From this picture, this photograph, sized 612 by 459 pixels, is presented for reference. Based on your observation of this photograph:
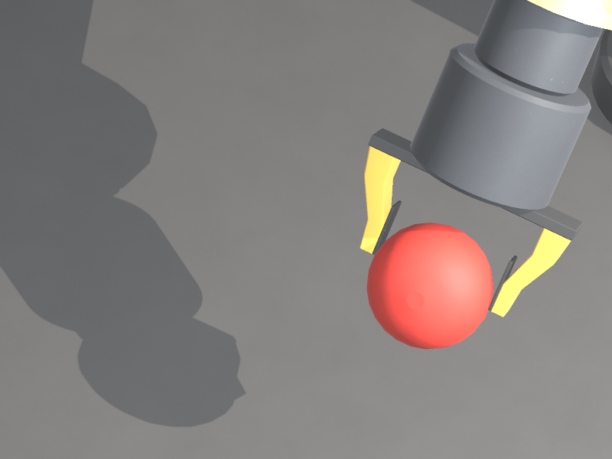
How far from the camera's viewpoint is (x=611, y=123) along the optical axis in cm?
147.1

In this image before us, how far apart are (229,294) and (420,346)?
22.7 cm

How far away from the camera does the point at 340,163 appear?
142.4cm

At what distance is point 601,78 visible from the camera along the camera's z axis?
147.1 centimetres

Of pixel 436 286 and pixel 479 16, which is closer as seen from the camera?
pixel 436 286

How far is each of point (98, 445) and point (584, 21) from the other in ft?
1.275

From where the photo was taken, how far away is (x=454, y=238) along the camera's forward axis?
1.130m

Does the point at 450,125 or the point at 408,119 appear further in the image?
the point at 408,119

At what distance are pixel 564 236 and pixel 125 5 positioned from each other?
487mm

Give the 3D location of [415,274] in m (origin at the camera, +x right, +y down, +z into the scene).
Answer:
(0.056, 0.023, 1.118)

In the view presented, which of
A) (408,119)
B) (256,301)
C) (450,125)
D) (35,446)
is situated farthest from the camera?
(408,119)

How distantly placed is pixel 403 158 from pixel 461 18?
418 mm

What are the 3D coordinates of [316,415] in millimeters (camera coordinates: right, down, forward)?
(6, 109, 1286)

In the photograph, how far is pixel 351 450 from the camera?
127.2 cm

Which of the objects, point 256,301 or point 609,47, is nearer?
point 256,301

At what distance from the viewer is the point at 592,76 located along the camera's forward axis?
149.5cm

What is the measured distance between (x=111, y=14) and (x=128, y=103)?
0.278 feet

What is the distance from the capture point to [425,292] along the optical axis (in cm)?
111.7

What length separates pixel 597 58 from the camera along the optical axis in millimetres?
1482

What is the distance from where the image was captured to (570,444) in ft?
4.244

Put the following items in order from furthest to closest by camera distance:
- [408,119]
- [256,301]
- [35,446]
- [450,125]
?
1. [408,119]
2. [256,301]
3. [35,446]
4. [450,125]

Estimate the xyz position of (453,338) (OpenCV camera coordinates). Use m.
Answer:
(0.076, 0.056, 1.133)

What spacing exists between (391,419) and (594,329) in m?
0.151
